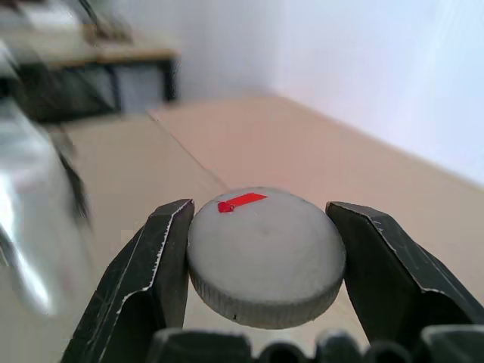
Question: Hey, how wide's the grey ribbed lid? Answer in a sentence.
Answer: My estimate is 43 mm.

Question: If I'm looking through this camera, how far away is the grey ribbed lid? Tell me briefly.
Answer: Roughly 80 mm from the viewpoint.

